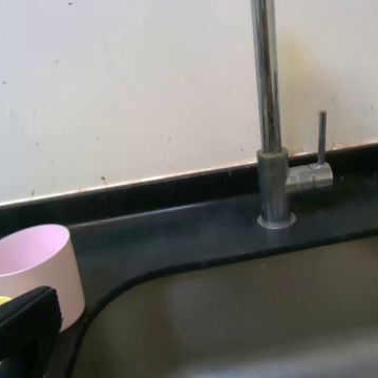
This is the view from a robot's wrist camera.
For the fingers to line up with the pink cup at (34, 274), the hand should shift sixteen centimetres left.
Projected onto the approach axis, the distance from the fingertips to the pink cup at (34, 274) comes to fourteen centimetres.
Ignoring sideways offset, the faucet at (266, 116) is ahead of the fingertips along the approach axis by thirty-two centimetres.
